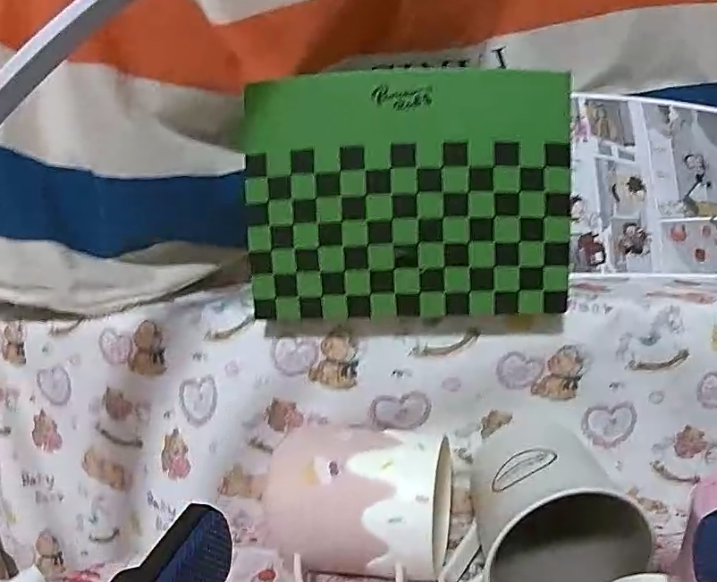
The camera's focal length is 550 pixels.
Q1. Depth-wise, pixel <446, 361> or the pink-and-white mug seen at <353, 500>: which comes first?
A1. The pink-and-white mug seen at <353, 500>

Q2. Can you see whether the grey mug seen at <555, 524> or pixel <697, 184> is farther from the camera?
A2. Pixel <697, 184>

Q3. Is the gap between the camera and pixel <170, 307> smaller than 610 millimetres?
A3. Yes

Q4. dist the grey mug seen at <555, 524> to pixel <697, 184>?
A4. 295 millimetres

